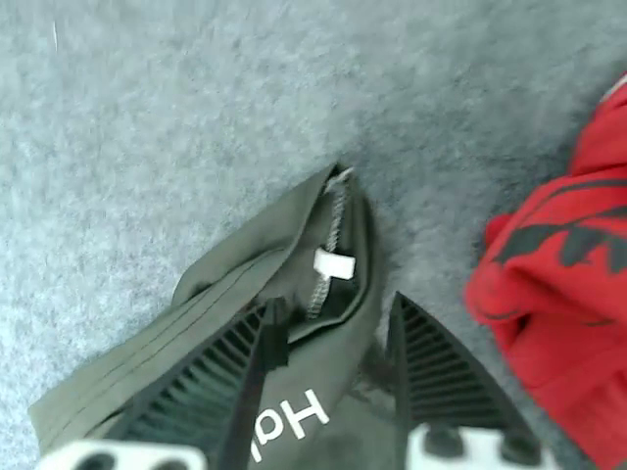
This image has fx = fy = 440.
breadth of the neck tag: 12 mm
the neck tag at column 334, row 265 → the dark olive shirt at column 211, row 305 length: 64 mm
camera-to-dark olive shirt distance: 215 mm
